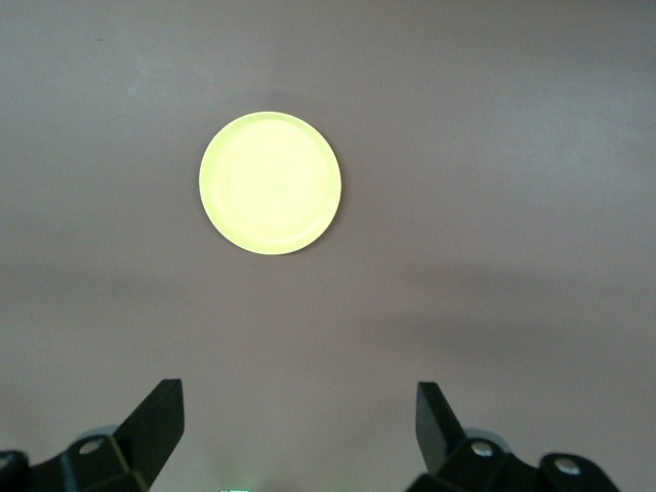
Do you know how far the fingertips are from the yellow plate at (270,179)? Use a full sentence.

The distance from the fingertips to the yellow plate is 40.2 centimeters.

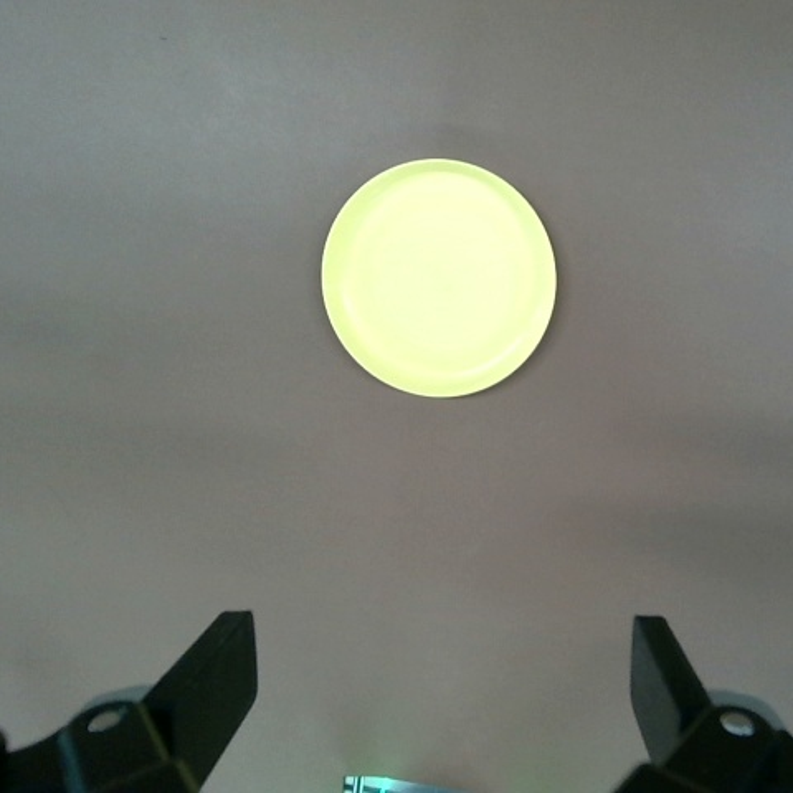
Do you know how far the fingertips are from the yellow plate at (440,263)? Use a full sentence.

The distance from the fingertips to the yellow plate is 39.0 centimeters.

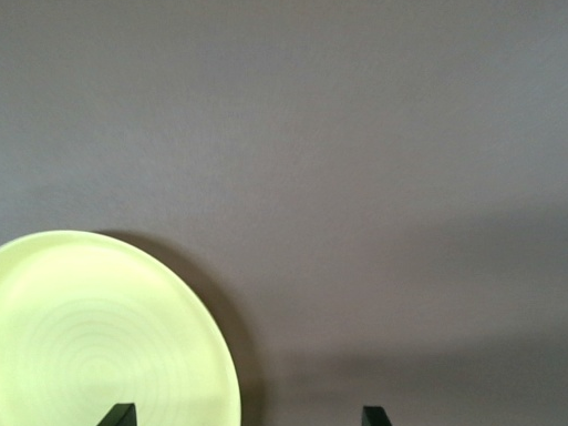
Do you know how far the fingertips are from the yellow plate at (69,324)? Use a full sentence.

The distance from the fingertips to the yellow plate is 14.5 centimeters.

